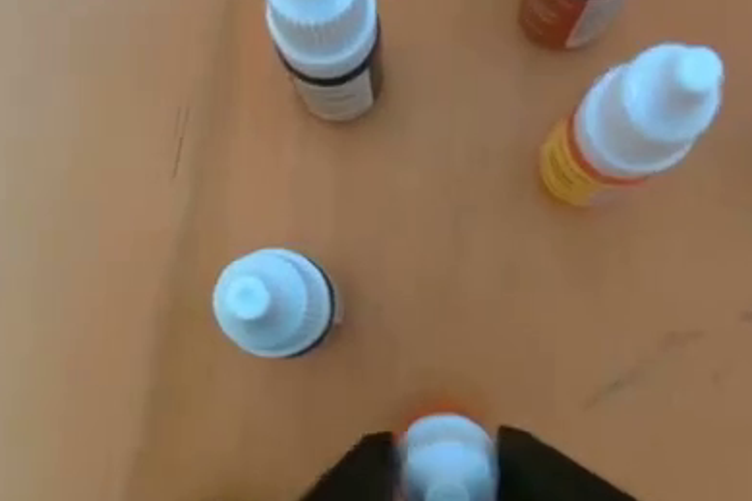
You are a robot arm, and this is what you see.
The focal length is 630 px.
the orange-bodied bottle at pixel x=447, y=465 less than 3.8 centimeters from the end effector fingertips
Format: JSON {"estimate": true}
